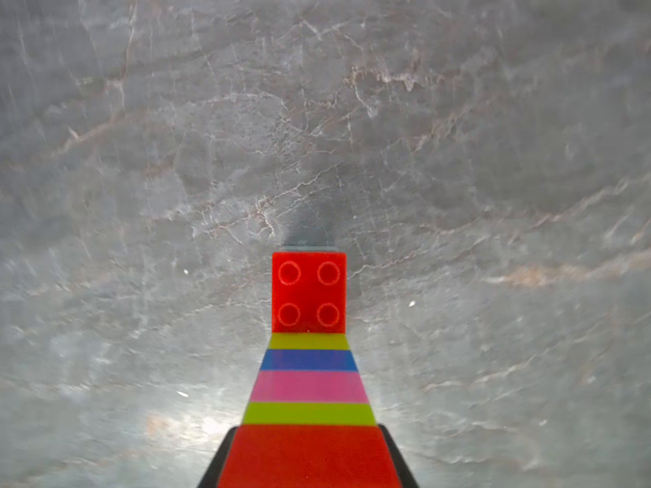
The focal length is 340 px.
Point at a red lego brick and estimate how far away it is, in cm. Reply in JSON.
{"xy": [307, 274], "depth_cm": 14.1}
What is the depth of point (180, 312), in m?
0.208
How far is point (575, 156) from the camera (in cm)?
18.5
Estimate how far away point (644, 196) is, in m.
0.183
